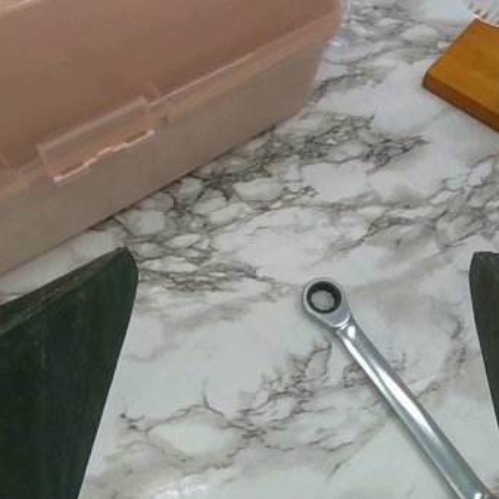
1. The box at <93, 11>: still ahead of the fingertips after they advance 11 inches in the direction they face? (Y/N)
N
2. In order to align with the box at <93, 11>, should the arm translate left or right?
left
